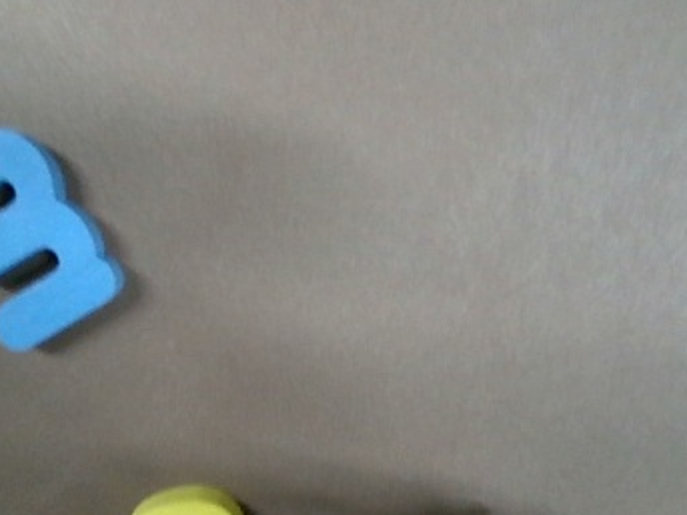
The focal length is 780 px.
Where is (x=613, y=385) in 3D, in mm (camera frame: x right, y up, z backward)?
(52, -25, -152)

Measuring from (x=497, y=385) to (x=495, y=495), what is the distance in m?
0.02

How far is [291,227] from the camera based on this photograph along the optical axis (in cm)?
14.5

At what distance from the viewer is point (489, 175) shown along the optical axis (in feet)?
0.48

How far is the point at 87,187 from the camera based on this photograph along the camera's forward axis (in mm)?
141

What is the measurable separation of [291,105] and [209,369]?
0.170 ft

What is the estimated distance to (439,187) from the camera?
5.75 inches

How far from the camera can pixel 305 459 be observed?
14.8 centimetres

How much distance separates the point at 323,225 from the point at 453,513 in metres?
0.06

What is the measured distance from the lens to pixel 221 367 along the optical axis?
146mm

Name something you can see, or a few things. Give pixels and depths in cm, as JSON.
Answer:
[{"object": "small yellow letter", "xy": [191, 513], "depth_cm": 14.0}, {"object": "brown table", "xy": [573, 137], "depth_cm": 14.7}, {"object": "blue letter", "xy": [13, 237], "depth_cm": 13.2}]

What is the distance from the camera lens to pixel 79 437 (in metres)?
0.14

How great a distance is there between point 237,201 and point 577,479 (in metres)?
0.09

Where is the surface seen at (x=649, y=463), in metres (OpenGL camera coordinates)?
(0.060, -0.041, -0.153)

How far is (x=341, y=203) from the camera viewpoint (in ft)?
0.47
